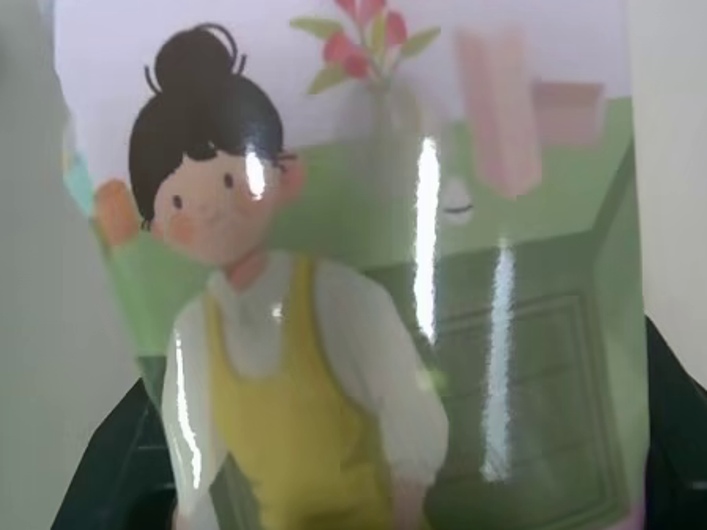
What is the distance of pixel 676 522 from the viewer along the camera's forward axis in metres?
0.06

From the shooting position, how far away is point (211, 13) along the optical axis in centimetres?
6.1

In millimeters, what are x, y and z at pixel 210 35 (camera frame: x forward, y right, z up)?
(61, -14, 23)

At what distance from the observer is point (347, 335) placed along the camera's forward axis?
0.219ft

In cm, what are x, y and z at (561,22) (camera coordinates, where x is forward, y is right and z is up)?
(6.1, 2.0, 2.4)

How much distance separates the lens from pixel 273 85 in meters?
0.06

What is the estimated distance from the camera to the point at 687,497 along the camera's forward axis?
0.200ft

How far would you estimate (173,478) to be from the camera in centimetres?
6.4

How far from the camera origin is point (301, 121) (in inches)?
2.47

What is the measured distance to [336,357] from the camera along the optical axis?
0.07 m

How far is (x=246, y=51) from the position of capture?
62 millimetres
